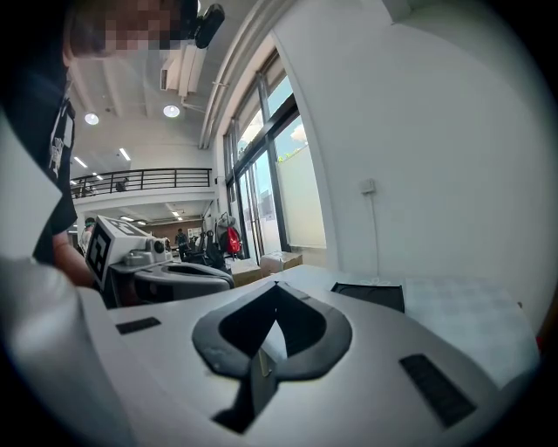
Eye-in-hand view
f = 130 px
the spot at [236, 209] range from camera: 3.528 m
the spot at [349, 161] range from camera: 0.805 m
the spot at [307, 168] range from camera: 1.537 m
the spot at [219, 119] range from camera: 3.529 m
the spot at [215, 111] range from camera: 3.241 m
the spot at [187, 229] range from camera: 4.914 m
